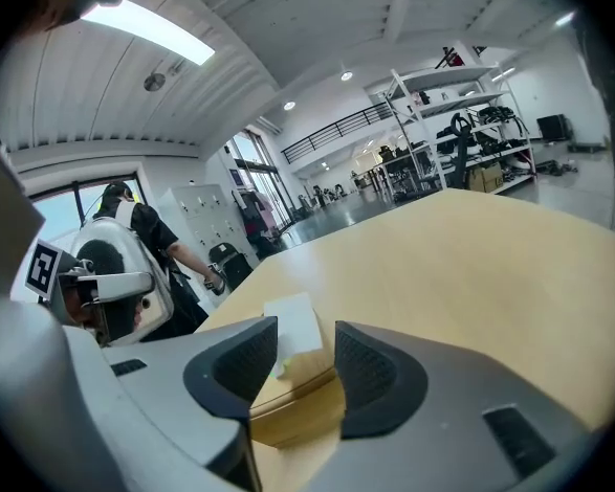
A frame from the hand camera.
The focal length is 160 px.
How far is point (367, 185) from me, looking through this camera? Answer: 445.1 centimetres
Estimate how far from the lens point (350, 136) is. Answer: 408.5 centimetres
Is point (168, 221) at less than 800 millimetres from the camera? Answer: no
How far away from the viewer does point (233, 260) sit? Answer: 186.2 centimetres
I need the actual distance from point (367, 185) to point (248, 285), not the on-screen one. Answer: 478.5 centimetres
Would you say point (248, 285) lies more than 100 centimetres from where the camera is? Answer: no
